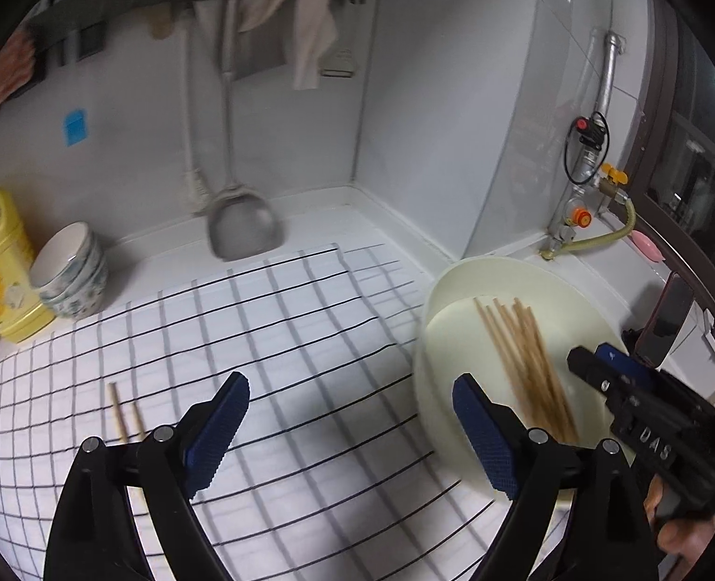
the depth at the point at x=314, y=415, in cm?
Close to 23.8 cm.

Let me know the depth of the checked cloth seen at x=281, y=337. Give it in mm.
It's about 294 mm away.

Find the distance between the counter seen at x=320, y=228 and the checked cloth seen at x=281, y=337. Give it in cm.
22.0 cm

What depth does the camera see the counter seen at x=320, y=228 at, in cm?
Roughly 45.5 cm.

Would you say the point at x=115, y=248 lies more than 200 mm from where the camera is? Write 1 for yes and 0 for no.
1

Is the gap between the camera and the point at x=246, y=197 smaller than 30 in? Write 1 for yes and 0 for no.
1

